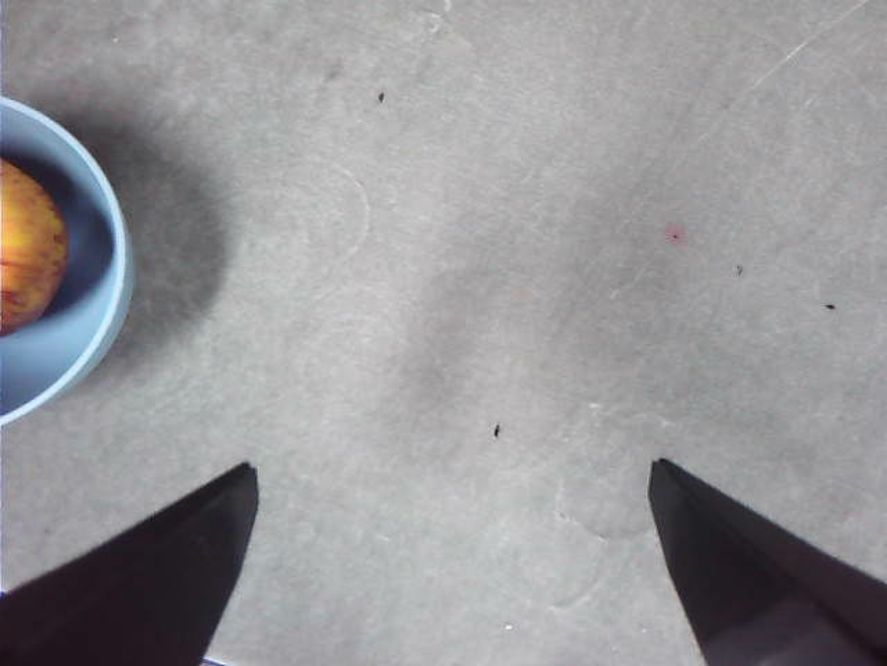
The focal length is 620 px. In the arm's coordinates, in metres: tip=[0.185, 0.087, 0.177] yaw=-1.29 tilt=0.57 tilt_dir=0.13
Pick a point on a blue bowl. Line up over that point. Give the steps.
Blue bowl: at (53, 353)
Where the gripper would land: (418, 463)
Error right in the image ≈ -0.145 m
Error up in the image ≈ 0.042 m
Image right, in the arm's axes = (cos(yaw), sin(yaw)) = (cos(-1.29), sin(-1.29)) = (0.277, -0.961)
Image up, in the arm's axes = (-sin(yaw), cos(yaw)) = (0.961, 0.277)
Move = error right × image right + error up × image up = -0.145 × (0.277, -0.961) + 0.042 × (0.961, 0.277) = (0.000, 0.151) m
Target = tip + move = (0.185, 0.087) + (0.000, 0.151) = (0.185, 0.238) m
Length of the move = √(0.000² + 0.151²) = 0.151 m
Lined up before moving (within 0.02 m)? 0.151 ≥ 0.02, so no
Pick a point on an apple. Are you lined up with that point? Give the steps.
Apple: at (32, 225)
Where the gripper would land: (418, 463)
Error right in the image ≈ -0.139 m
Error up in the image ≈ 0.081 m
Image right, in the arm's axes = (cos(yaw), sin(yaw)) = (cos(-1.29), sin(-1.29)) = (0.277, -0.961)
Image up, in the arm's axes = (-sin(yaw), cos(yaw)) = (0.961, 0.277)
Move = error right × image right + error up × image up = -0.139 × (0.277, -0.961) + 0.081 × (0.961, 0.277) = (0.039, 0.156) m
Target = tip + move = (0.185, 0.087) + (0.039, 0.156) = (0.224, 0.243) m
Length of the move = √(0.039² + 0.156²) = 0.161 m
Lined up (within 0.02 m)? 0.161 ≥ 0.02, so no
